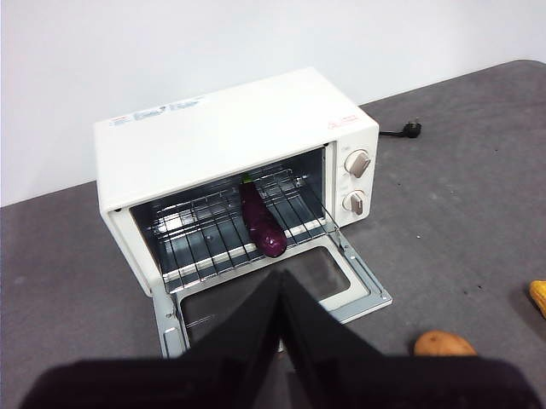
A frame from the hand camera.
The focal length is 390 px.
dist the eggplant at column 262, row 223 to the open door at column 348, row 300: 151 mm
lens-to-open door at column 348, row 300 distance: 505 mm
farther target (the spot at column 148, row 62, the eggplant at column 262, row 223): The spot at column 148, row 62
